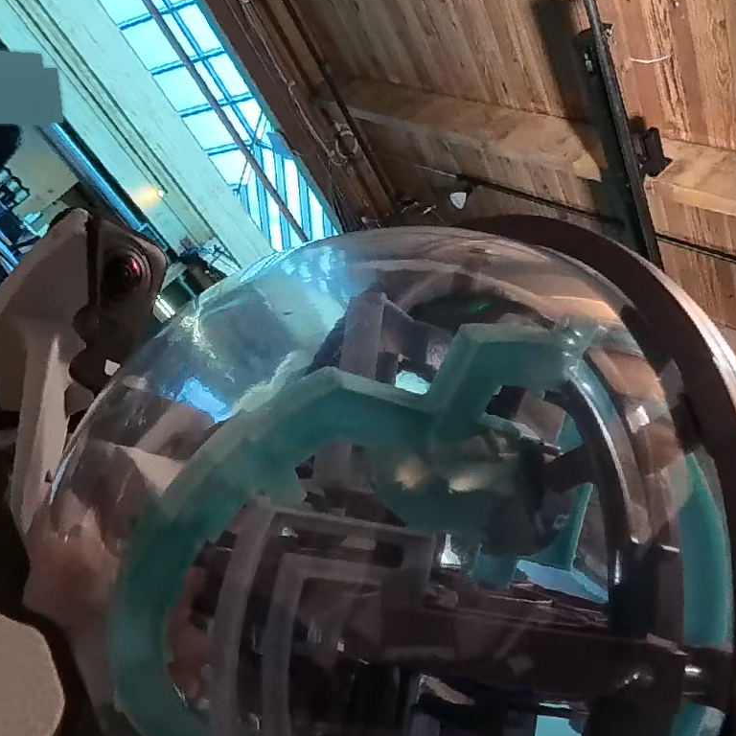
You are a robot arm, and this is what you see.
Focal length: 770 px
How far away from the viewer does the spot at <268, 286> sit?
Approx. 15.2 cm

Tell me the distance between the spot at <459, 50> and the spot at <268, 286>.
Approx. 474.6 cm

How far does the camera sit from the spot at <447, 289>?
Approx. 13.8 cm

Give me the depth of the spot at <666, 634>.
Approx. 10.8 cm

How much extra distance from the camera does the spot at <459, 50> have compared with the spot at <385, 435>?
Approx. 439.9 cm

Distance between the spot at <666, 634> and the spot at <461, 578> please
Approx. 3.1 cm

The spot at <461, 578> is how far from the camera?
Approx. 11.7 cm

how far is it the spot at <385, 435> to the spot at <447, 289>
Approx. 3.0 cm

